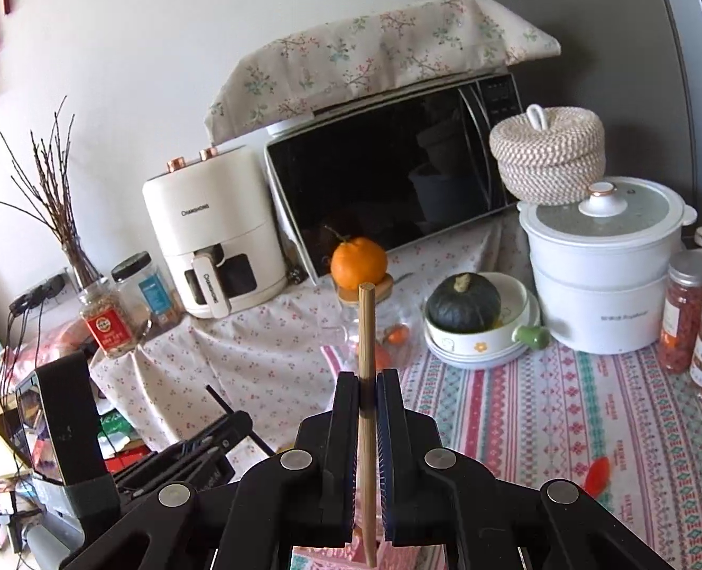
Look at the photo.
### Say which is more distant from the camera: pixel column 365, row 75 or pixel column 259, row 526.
Pixel column 365, row 75

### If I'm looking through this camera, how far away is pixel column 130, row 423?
29.8 in

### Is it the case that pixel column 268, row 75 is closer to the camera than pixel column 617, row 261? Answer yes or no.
No

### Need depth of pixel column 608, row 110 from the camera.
23.3 in

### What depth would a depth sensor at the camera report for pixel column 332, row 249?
26.2 in

